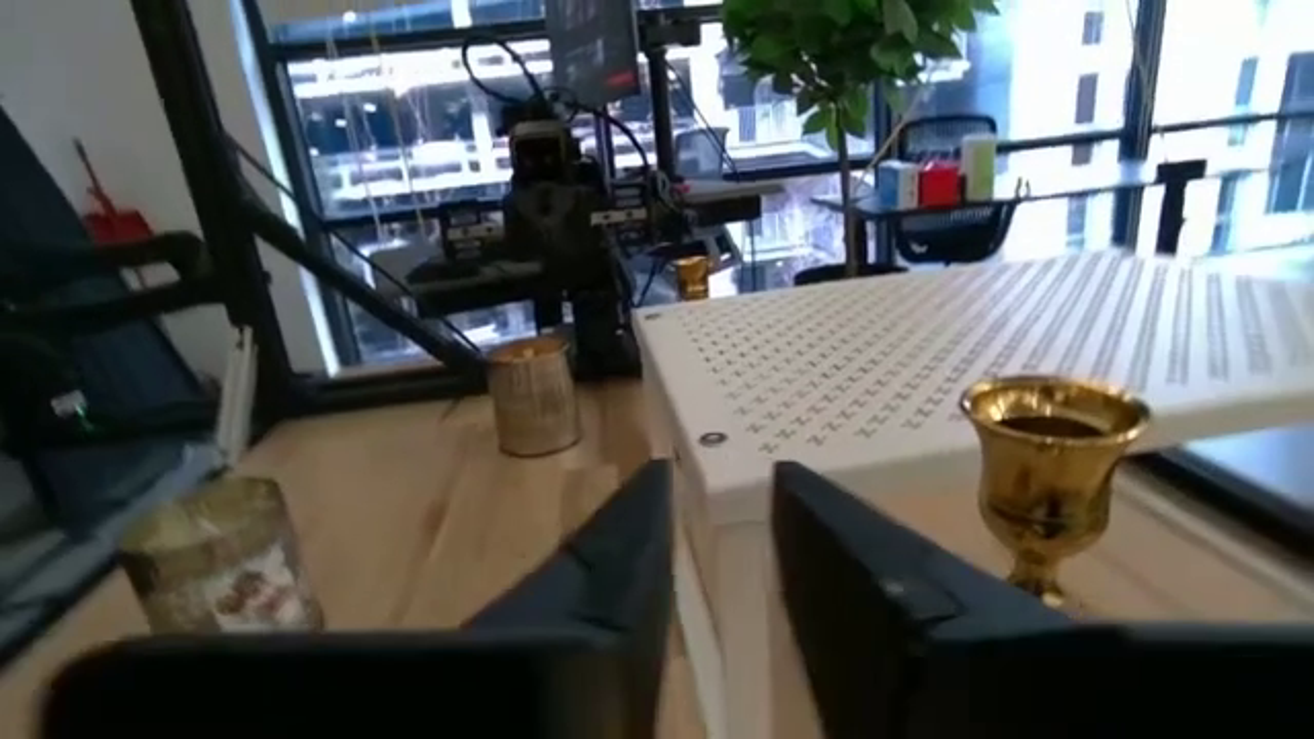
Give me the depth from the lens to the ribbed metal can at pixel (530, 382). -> Maybe 22.4 inches.
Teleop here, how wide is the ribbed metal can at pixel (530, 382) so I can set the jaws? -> Probably around 2.7 inches.
